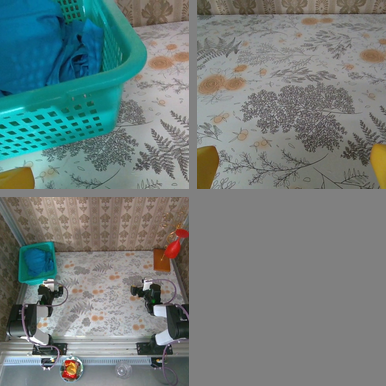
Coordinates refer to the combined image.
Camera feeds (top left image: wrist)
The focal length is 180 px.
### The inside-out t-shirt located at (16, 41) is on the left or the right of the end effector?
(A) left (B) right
(A)

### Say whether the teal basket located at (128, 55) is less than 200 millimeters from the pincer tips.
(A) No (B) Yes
(B)

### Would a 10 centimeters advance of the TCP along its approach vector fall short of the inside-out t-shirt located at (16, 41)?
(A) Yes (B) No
(A)

